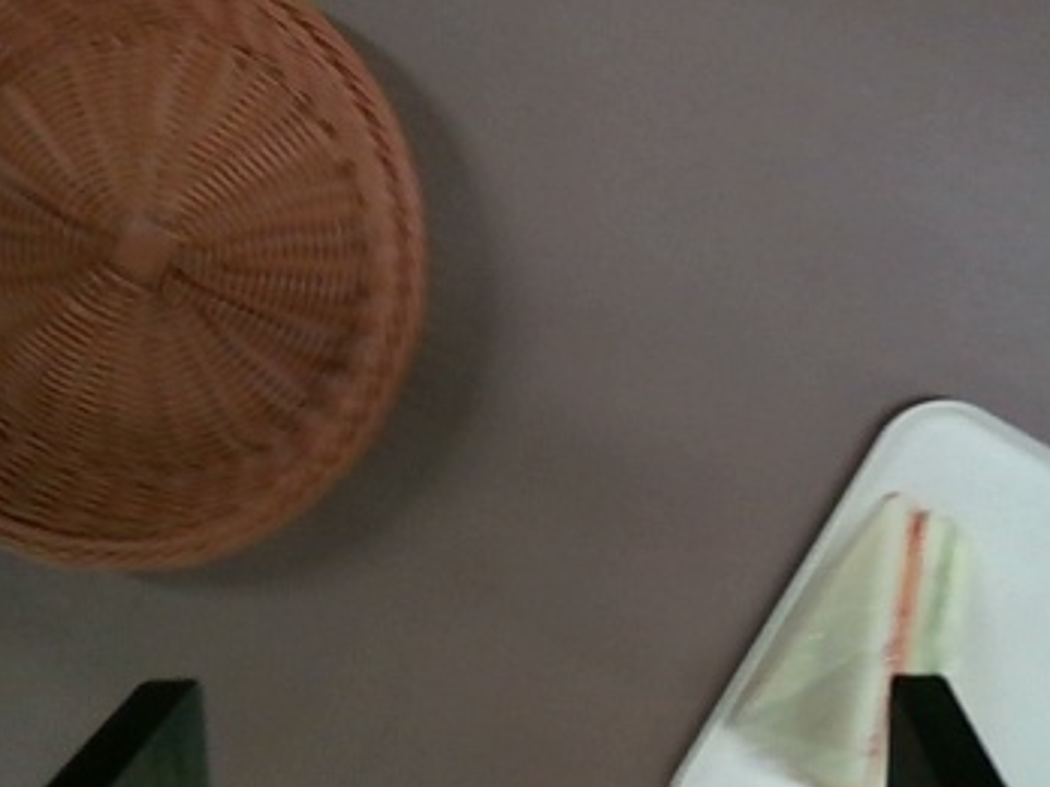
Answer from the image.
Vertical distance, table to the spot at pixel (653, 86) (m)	0.000
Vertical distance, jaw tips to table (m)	0.413
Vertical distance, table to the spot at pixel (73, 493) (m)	0.031
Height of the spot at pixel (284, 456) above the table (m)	0.027
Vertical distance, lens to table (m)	0.572
